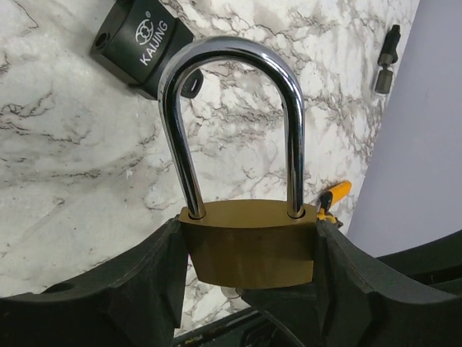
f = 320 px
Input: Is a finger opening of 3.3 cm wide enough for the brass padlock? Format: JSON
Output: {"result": false}
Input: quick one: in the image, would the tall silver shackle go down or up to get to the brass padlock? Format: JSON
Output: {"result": "down"}
